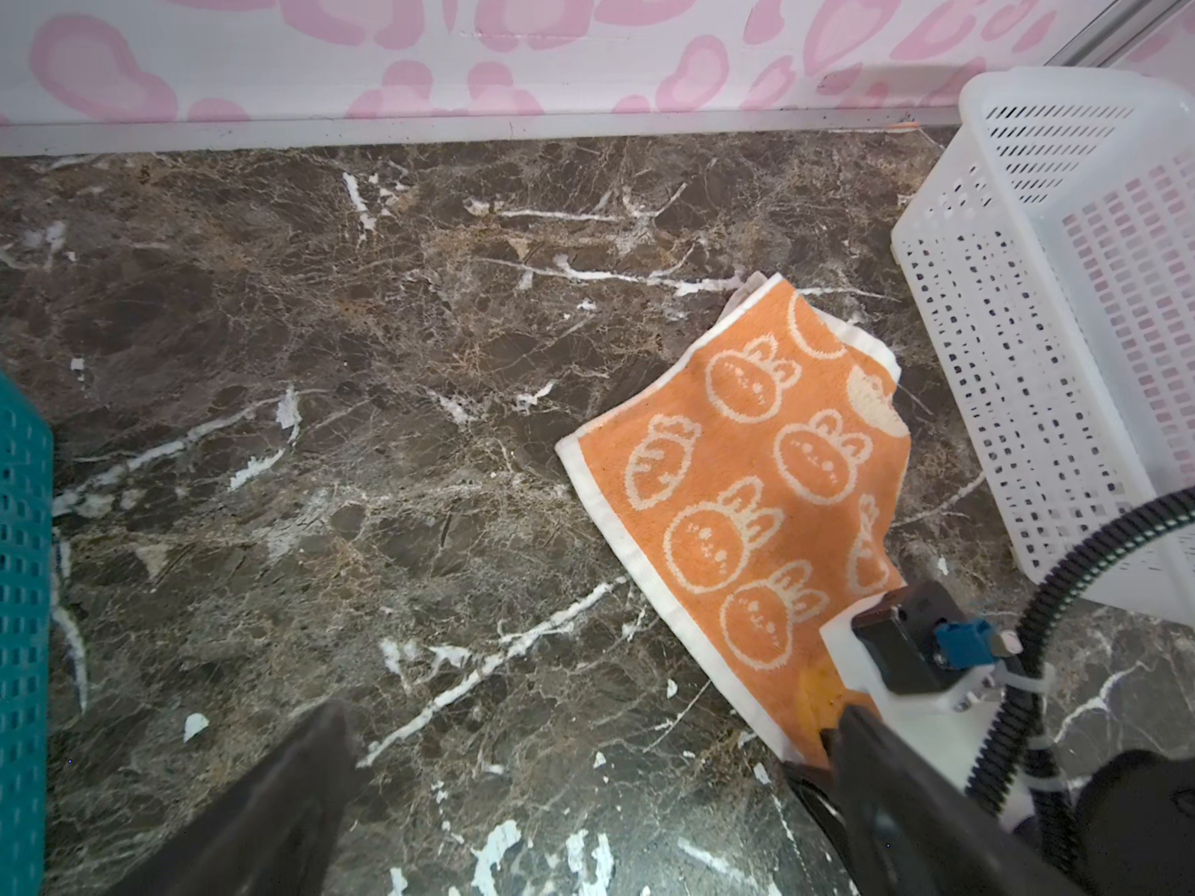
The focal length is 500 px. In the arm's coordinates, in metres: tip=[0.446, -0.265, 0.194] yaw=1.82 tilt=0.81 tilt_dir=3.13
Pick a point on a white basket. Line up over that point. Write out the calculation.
White basket: pixel (1054, 348)
Spot straight below the gripper: (490, 662)
Gap right in the picture ~ 0.308 m
Gap up in the picture ~ 0.160 m
Picture right, in the arm's axes = (cos(yaw), sin(yaw)) = (cos(1.82), sin(1.82)) = (-0.247, 0.969)
Picture up, in the arm's axes = (-sin(yaw), cos(yaw)) = (-0.969, -0.247)
Move = gap right * picture right + gap up * picture up = 0.308 * (-0.247, 0.969) + 0.160 * (-0.969, -0.247) = (-0.231, 0.259) m
Target = tip + move = (0.446, -0.265) + (-0.231, 0.259) = (0.215, -0.006) m
Distance to move = sqrt((-0.231)**2 + 0.259**2) = 0.347 m
Already lined up (within 0.02 m)? 0.347 >= 0.02, so no
